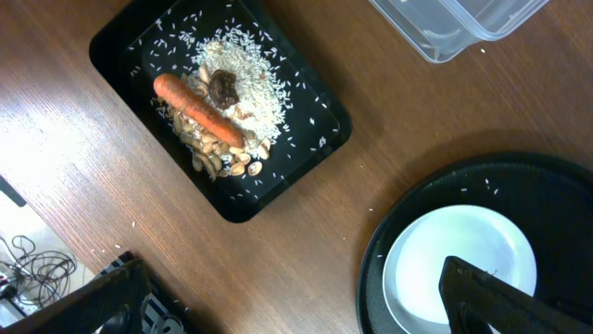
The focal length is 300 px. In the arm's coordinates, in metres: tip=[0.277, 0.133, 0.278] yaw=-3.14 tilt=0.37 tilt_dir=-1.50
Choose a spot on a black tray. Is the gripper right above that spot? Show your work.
Black tray: pixel (237, 196)
Where the gripper would land: (302, 176)
Gap right in the picture ≈ -0.082 m
Gap up in the picture ≈ -0.028 m
Picture right, in the arm's axes = (cos(yaw), sin(yaw)) = (cos(-3.14), sin(-3.14)) = (-1.000, -0.002)
Picture up, in the arm's axes = (-sin(yaw), cos(yaw)) = (0.002, -1.000)
Move = gap right × picture right + gap up × picture up = -0.082 × (-1.000, -0.002) + (-0.028) × (0.002, -1.000) = (0.082, 0.028) m
Target = tip + move = (0.277, 0.133) + (0.082, 0.028) = (0.359, 0.161) m
Length of the move = √(0.082² + 0.028²) = 0.087 m
Lined up (within 0.02 m)? 0.087 ≥ 0.02, so no
